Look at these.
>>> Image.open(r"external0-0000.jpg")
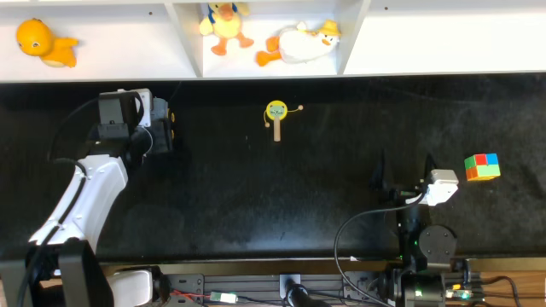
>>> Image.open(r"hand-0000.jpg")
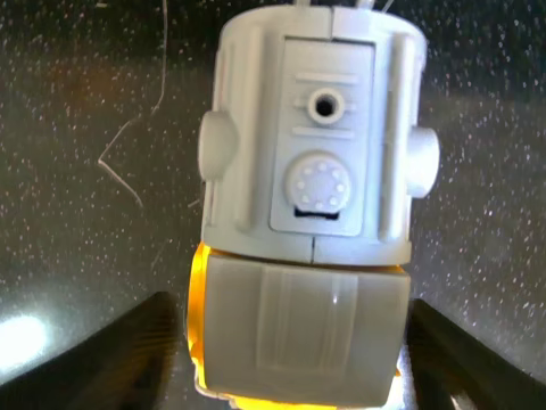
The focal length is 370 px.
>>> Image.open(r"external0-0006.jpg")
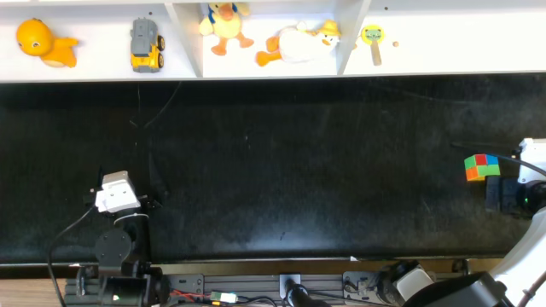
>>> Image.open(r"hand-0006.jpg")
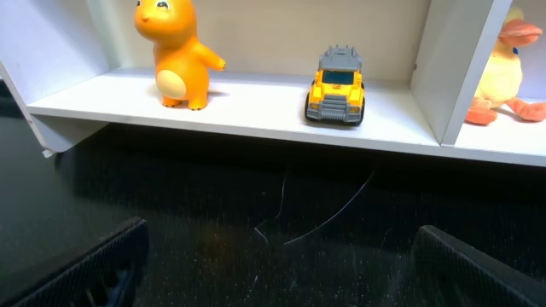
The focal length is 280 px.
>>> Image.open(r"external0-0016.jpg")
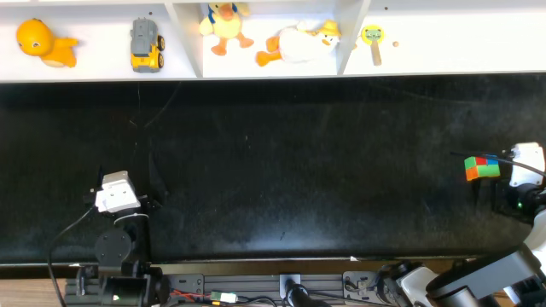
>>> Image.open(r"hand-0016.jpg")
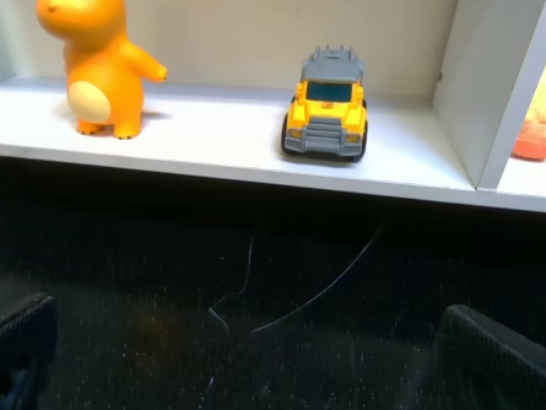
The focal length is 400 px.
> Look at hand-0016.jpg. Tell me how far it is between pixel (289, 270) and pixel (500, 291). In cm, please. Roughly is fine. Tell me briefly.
About 17 cm apart.
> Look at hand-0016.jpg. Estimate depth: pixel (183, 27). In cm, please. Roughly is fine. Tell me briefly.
Somewhere near 44 cm.
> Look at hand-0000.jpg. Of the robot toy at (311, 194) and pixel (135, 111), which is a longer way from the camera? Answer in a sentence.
I think pixel (135, 111).
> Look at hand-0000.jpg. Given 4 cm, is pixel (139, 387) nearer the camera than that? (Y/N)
N.
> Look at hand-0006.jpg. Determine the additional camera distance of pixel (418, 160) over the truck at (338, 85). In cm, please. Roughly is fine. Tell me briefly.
12 cm more distance.
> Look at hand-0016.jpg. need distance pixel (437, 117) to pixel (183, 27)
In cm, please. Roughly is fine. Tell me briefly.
Around 29 cm, point to point.
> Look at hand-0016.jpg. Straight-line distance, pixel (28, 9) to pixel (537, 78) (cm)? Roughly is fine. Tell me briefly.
About 53 cm apart.
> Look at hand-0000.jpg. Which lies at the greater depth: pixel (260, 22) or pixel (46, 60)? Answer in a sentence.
The farther one is pixel (46, 60).
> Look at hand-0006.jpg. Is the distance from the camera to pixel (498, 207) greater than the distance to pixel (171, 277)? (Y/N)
Y.
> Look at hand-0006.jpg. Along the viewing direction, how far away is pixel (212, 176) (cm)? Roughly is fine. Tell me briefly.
About 39 cm.
